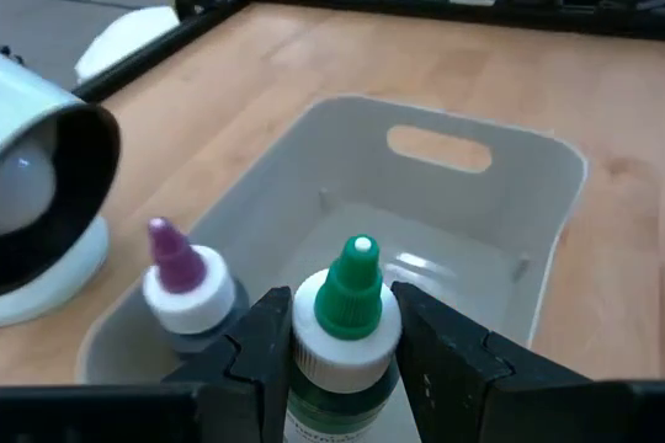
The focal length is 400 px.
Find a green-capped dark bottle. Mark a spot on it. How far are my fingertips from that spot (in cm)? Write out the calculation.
Where the fingertips would meet: at (338, 295), depth: about 11.0 cm
Green-capped dark bottle: at (344, 323), depth: about 8.4 cm
Ahead = object depth - fingertip depth = 8.4 - 11.0 = -2.6 cm
Right of the fingertips: about -0.1 cm
Down from the fingertips: about 0.1 cm
Straight-line distance = sqrt(ahead^2 + right^2 + down^2) = sqrt((-2.6)^2 + (-0.1)^2 + 0.1^2) = 2.6 cm
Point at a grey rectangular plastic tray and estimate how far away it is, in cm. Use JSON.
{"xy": [544, 185], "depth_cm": 18.9}
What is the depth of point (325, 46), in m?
0.465
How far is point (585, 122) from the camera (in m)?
0.320
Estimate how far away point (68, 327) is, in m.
0.242
